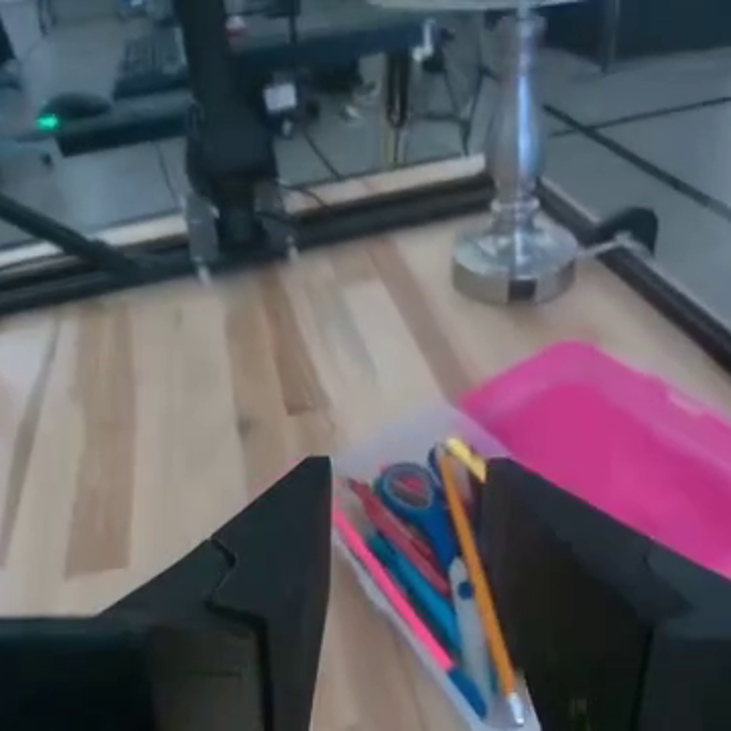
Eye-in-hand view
<question>The distance from the gripper fingertips to the blue-handled scissors is what?</question>
<answer>35.3 cm</answer>
